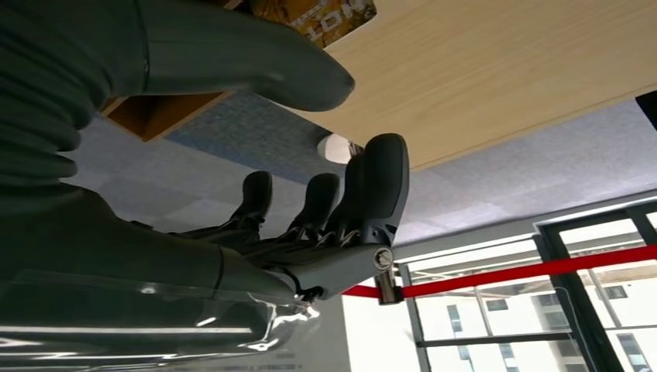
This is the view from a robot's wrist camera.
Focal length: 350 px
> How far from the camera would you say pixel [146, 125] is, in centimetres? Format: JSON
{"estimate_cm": 25.7}
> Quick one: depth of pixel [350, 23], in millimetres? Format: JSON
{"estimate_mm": 170}
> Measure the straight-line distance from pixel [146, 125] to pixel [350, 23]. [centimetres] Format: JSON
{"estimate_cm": 17.4}
